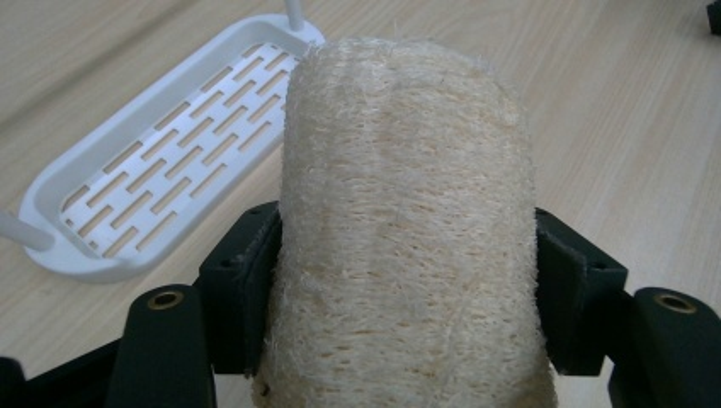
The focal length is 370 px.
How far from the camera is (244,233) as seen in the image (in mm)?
77

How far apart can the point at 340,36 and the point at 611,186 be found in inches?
6.54

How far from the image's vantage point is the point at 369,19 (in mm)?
225

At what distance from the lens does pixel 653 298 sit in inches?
2.50

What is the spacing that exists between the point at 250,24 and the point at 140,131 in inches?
3.32

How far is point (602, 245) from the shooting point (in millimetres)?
162

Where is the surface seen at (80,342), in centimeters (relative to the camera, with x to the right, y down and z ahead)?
(-11.2, 5.5, 14.6)

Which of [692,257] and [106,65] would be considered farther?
[106,65]

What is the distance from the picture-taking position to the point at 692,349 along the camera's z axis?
5.3 centimetres

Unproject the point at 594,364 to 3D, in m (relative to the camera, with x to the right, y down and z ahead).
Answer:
(0.044, 0.030, 0.069)

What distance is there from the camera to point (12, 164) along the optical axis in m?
0.183

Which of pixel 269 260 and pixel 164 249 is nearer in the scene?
pixel 269 260

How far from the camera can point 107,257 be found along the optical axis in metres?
0.160

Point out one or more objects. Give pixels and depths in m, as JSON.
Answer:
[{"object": "tray", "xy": [160, 160], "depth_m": 0.181}, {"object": "loofah sponge", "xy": [408, 221], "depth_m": 0.057}]

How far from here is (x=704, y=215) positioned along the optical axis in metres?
0.168

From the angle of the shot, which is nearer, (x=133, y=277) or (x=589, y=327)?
(x=589, y=327)

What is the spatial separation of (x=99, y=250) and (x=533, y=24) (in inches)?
10.36
